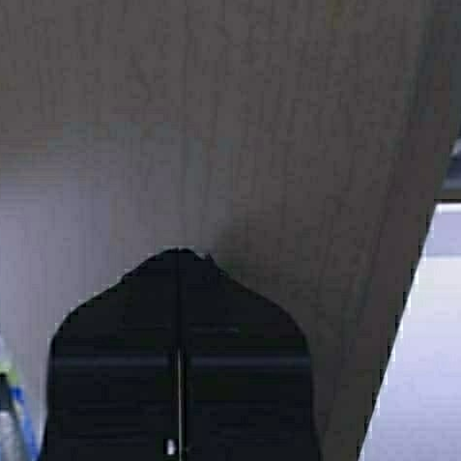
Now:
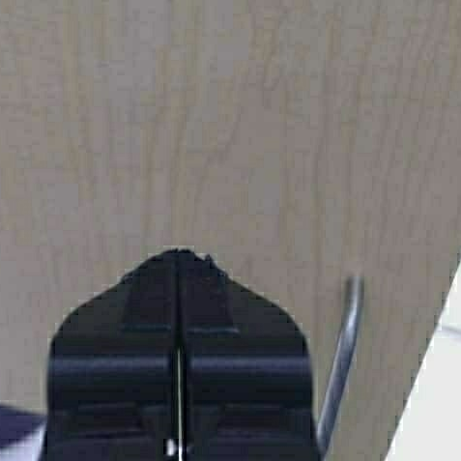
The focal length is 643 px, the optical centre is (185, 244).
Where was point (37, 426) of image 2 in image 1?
hidden
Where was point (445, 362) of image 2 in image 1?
out of view
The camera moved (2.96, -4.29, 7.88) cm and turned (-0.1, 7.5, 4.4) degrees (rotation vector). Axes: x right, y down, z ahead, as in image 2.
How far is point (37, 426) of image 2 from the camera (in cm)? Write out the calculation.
Match in image 1: hidden, so can't triangulate
Depth ≈ 75.4 cm
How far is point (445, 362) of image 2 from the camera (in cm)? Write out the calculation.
Match in image 1: out of view, so can't triangulate
Depth ≈ 87.5 cm
